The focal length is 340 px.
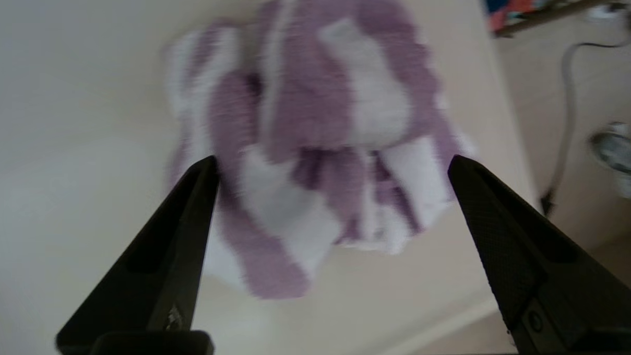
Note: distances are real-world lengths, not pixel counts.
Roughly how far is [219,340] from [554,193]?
54.01 inches

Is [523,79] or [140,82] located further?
[523,79]

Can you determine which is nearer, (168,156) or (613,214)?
(168,156)

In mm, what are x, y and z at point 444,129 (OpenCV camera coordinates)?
(73, -27, 190)

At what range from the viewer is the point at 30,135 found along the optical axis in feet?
0.565

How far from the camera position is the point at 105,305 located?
0.220ft

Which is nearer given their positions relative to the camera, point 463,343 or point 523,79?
point 463,343

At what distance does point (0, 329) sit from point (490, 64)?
13.06 inches

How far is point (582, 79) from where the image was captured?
1.121 m

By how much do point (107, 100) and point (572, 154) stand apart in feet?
4.742

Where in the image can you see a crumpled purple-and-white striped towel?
[312,145]

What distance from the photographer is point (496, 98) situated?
0.688 ft

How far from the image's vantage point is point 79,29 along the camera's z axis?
0.540 feet

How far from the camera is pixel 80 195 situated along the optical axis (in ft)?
0.595

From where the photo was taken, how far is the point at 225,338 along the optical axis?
210 mm

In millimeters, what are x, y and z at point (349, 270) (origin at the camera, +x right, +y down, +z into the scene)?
(22, 59, 212)

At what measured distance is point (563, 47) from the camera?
42.68 inches

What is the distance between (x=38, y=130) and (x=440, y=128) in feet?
0.706
